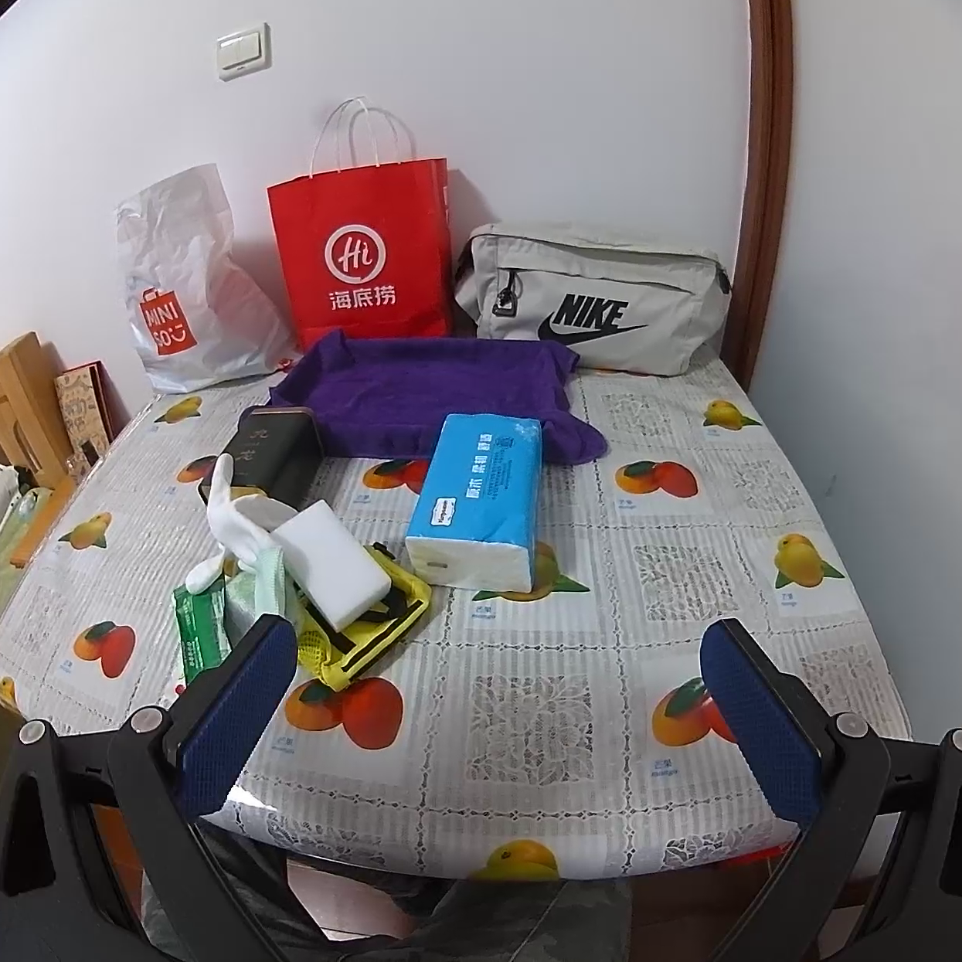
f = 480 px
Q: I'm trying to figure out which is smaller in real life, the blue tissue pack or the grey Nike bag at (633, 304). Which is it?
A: The blue tissue pack
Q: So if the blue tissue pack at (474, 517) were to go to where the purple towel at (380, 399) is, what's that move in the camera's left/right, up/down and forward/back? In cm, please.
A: Left by 12.7 centimeters, up by 12.6 centimeters and forward by 22.3 centimeters
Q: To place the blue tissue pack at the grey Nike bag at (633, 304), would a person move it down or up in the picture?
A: Up
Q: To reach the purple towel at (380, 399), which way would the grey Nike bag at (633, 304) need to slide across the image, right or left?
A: Left
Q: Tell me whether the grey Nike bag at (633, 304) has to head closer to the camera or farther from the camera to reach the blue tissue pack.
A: Closer
